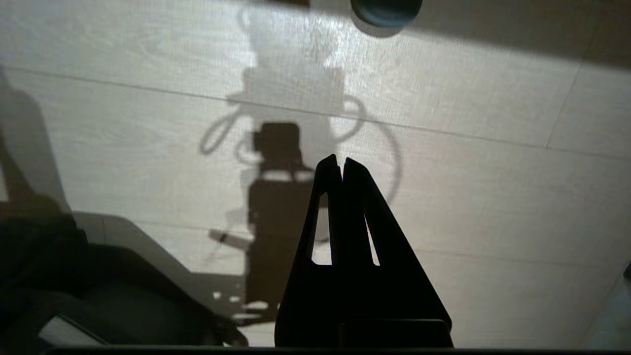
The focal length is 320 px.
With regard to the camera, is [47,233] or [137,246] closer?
[47,233]

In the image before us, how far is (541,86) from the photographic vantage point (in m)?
0.43

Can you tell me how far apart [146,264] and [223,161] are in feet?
0.69

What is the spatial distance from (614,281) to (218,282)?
0.68m

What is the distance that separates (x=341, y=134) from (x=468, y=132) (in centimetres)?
17.7

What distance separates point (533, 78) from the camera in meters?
0.42

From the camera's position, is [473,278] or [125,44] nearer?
[125,44]

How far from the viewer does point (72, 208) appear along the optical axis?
1.484ft

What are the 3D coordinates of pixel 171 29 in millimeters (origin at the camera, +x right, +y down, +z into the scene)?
(-170, -179, 379)

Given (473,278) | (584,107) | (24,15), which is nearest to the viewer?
(24,15)

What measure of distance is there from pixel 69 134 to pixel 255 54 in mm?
263

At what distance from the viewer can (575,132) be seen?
453 mm

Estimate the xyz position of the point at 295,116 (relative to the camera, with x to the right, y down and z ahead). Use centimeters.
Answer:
(-2.6, -8.5, 42.3)

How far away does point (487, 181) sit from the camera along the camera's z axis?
0.47 metres

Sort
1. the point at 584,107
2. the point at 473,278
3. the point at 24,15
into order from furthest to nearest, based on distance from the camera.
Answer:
the point at 473,278, the point at 584,107, the point at 24,15

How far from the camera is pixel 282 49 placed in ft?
1.29

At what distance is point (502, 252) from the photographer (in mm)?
516

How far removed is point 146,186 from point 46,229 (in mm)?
123

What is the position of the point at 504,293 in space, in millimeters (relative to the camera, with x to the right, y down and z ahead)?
(326, 194, 547)

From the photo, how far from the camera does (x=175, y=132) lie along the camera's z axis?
16.64 inches

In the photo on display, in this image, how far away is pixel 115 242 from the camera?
476mm

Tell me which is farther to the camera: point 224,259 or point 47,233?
point 224,259

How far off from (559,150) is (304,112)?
0.38 metres
